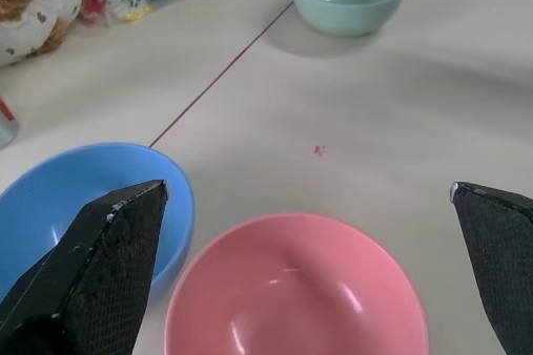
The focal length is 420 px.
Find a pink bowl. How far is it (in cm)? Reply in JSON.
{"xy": [295, 317], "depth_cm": 24.3}
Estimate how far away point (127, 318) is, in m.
0.07
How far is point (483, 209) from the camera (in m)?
0.09
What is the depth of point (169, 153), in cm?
33.8
